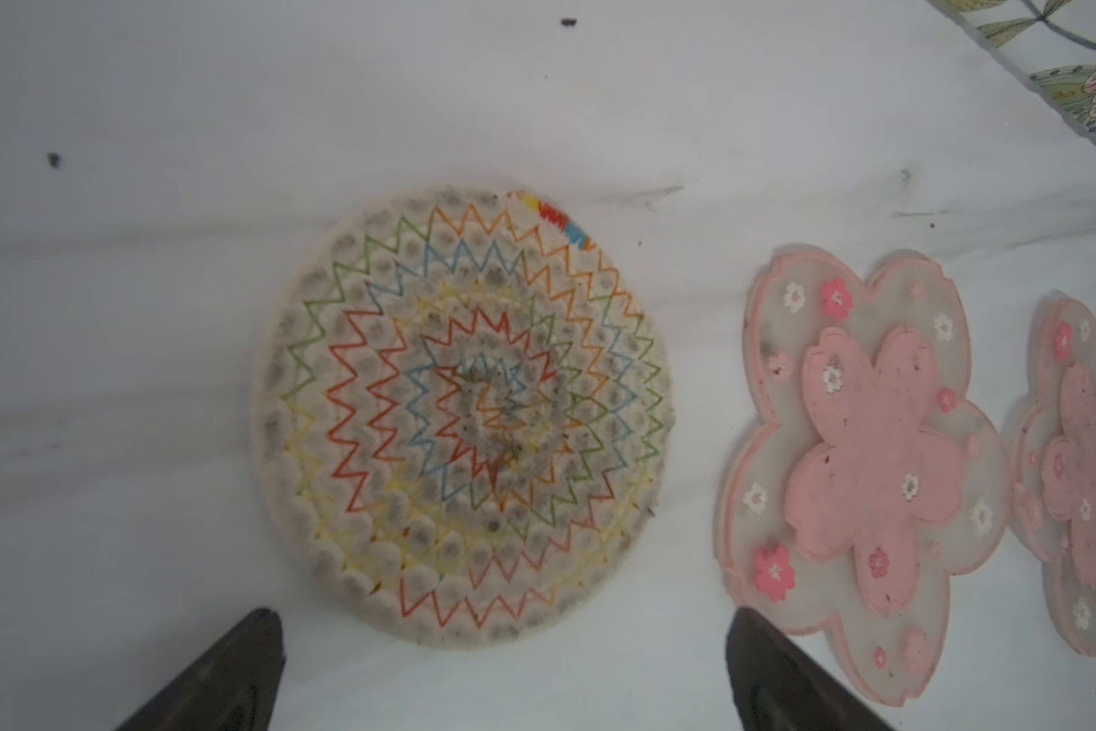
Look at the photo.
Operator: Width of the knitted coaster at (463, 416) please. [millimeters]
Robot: Roughly 107 mm
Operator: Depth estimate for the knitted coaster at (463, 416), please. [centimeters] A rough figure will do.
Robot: Roughly 11 cm
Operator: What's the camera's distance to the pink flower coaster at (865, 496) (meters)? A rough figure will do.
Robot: Roughly 0.17 m
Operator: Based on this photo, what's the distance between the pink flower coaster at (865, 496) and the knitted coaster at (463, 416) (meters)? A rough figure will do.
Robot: Roughly 0.15 m
